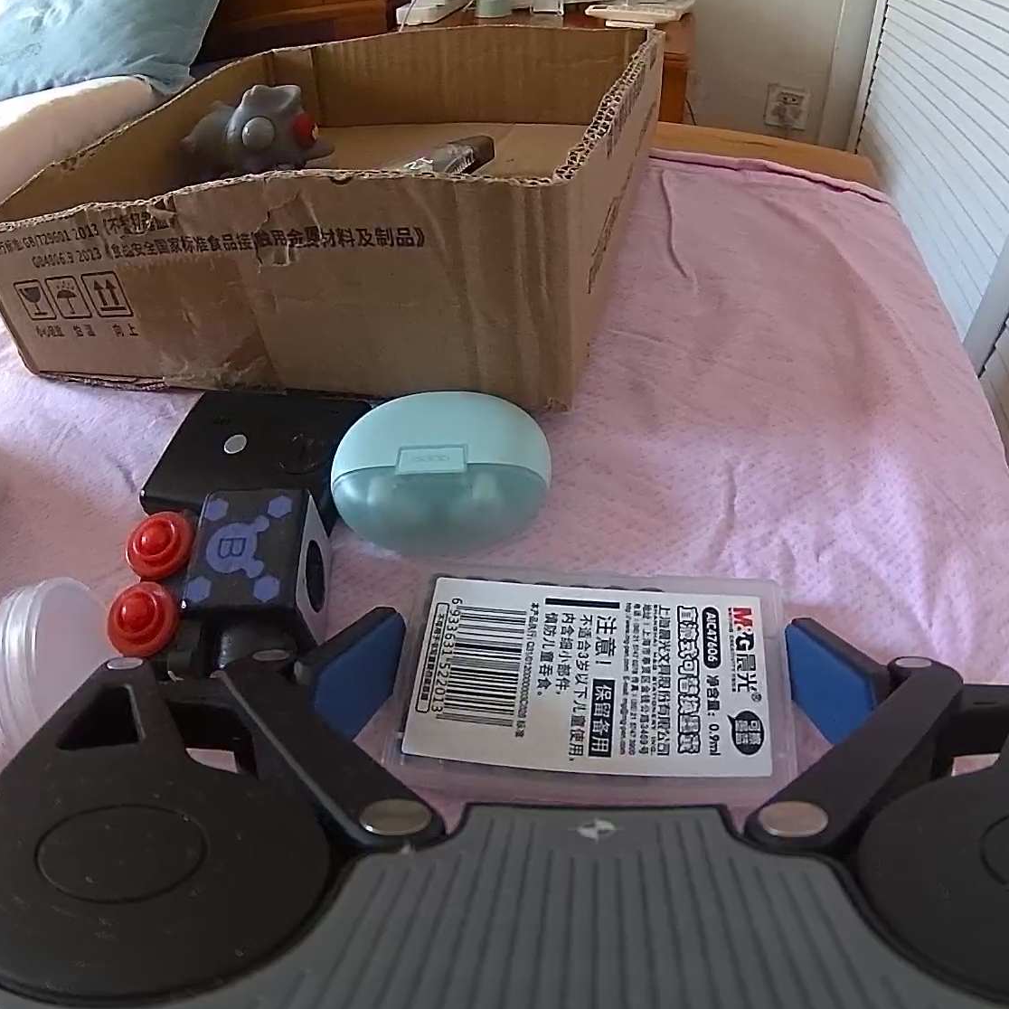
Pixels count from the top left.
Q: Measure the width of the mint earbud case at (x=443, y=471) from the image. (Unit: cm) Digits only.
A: 5.8
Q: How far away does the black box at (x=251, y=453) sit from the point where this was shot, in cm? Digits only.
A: 18.3
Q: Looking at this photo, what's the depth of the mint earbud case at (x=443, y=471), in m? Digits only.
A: 0.164
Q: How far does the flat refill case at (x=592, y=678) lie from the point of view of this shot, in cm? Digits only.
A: 14.1
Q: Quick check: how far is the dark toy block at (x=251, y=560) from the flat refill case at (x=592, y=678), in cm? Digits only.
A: 8.1
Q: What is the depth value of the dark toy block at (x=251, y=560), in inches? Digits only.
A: 5.4
